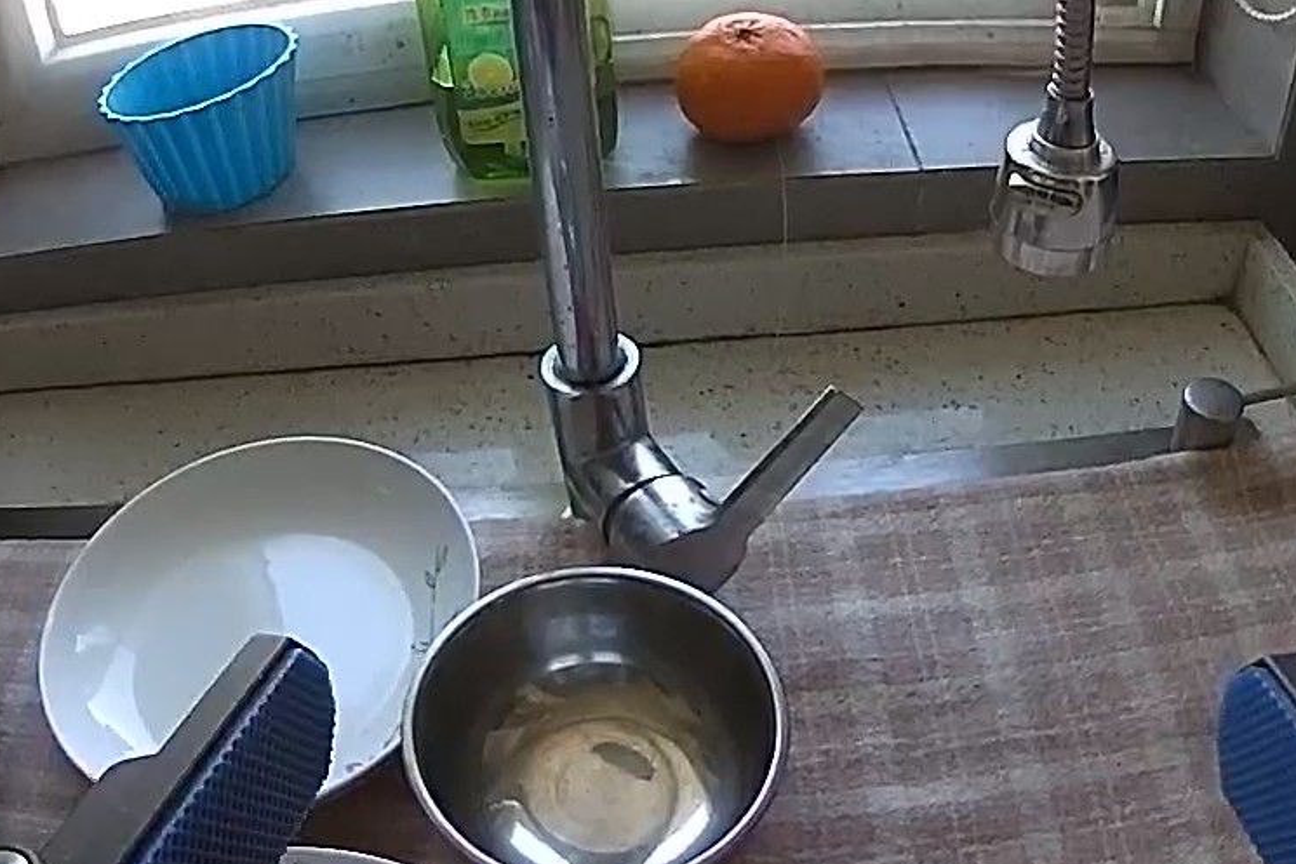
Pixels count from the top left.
If this photo were printed mirror-reversed across a two-page spread, which page would the blue cup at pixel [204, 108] be on, left or right?
A. left
B. right
B
Someone sees this photo directly on a screen. Which half, left or right, should they look at to find the tall faucet?
A. left
B. right
B
Pulling the blue cup toward the side edge of the photo it's closest to: right or left?
A. left
B. right
A
Tap the orange at pixel [745, 77] on its left side, camera view. Does the orange at pixel [745, 77] end up farther or closer, relative to the tall faucet?
A. farther
B. closer
B
